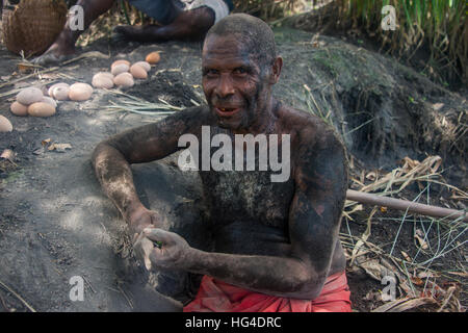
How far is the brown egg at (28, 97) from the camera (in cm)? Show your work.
Edge pixels: (16, 100), (42, 91)
Actual span ≈ 20.1 cm
Span in pixels = sqrt((42 - 16)^2 + (100 - 91)^2) = 28 px
Focal length ≈ 450 px
Depth = focal length * actual span / span in pixels = 450 * 20.1 / 28 = 323.0 cm
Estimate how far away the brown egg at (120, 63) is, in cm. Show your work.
Edge pixels: (110, 65), (130, 64)
Actual span ≈ 18.8 cm
Span in pixels = sqrt((130 - 110)^2 + (65 - 64)^2) = 20 px
Depth = focal length * actual span / span in pixels = 450 * 18.8 / 20 = 423.0 cm
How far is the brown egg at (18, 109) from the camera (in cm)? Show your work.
Edge pixels: (9, 108), (27, 108)
Actual span ≈ 13.0 cm
Span in pixels = 27 - 9 = 18 px
Depth = focal length * actual span / span in pixels = 450 * 13.0 / 18 = 325.0 cm
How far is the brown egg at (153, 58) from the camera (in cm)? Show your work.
Edge pixels: (145, 58), (160, 58)
Actual span ≈ 15.0 cm
Span in pixels = 160 - 145 = 15 px
Depth = focal length * actual span / span in pixels = 450 * 15.0 / 15 = 450.0 cm
